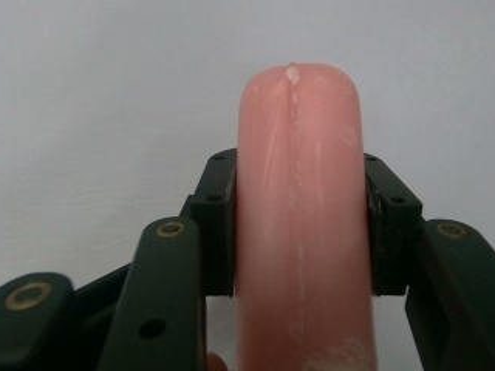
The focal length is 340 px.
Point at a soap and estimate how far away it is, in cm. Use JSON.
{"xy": [303, 265], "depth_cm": 7.5}
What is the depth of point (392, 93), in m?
0.139
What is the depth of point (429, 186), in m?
0.132
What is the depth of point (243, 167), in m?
0.085
